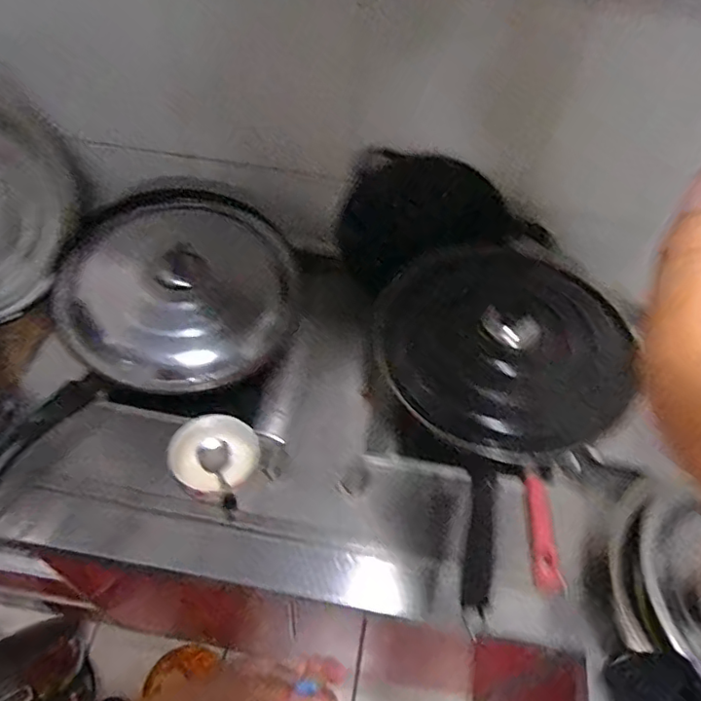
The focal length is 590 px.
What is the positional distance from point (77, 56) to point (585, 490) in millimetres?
987

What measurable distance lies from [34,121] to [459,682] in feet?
4.522

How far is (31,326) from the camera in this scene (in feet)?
3.056

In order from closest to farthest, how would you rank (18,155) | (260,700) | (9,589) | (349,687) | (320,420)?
(260,700) → (320,420) → (18,155) → (9,589) → (349,687)

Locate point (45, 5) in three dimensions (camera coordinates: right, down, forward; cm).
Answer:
(-40.2, -45.4, 78.1)

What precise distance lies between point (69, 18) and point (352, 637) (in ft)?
4.371

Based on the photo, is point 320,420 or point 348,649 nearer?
point 320,420

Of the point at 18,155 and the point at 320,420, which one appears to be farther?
the point at 18,155

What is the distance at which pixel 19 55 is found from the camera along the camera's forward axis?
0.876 m

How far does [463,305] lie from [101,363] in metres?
0.498

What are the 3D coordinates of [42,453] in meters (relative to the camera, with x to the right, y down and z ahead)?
(-0.420, 0.140, 0.809)

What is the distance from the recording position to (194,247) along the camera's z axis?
764 mm

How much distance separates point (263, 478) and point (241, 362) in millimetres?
162

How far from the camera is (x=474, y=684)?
1.279m

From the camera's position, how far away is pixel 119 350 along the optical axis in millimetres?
774

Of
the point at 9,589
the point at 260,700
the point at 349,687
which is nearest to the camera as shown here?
the point at 260,700

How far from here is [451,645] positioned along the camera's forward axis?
1320 millimetres

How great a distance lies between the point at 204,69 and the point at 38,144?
1.232ft

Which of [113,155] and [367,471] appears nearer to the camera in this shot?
[367,471]

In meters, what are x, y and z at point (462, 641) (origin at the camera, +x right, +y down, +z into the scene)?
(0.253, 0.653, 1.332)

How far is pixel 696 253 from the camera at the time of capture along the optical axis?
17.1 centimetres

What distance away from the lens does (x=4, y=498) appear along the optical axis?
0.822 m

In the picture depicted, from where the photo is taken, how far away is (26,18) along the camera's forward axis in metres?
0.811
